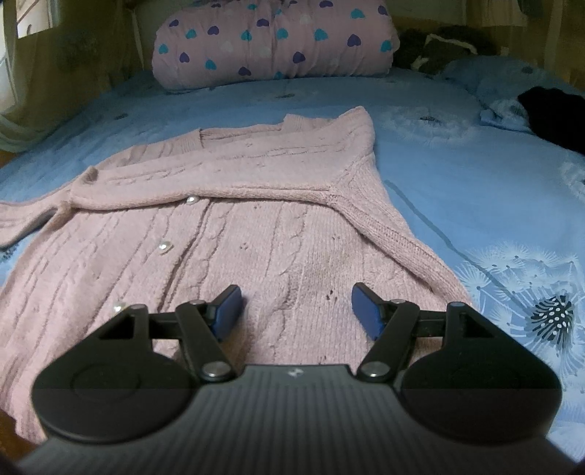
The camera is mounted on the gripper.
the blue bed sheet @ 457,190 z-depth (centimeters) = 24.7
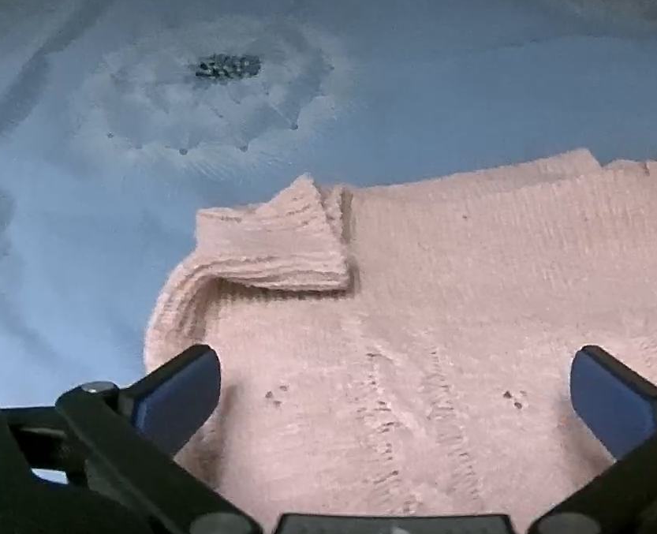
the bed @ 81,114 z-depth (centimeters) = 33.2
